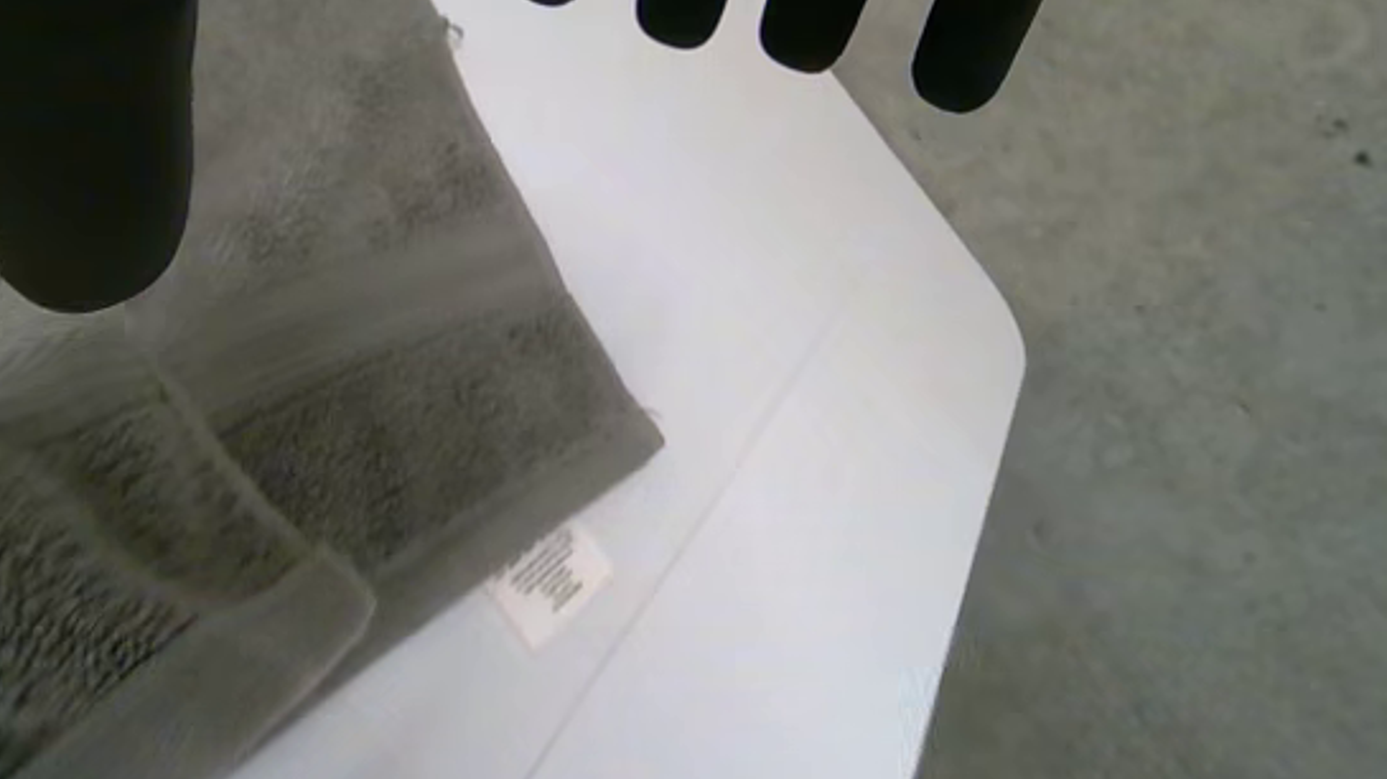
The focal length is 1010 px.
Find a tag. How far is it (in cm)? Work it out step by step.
Pixel: (550, 586)
Endpoints: (524, 553), (576, 609)
Apparent size = √((576 − 524)² + (609 − 553)²) = 76 px
True size ≈ 2.3 cm
Distance = focal length × true size / apparent size = 1010 × 2.3 / 76 = 30.6 cm
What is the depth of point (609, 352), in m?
0.371
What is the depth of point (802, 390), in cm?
44.3
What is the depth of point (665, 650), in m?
0.319
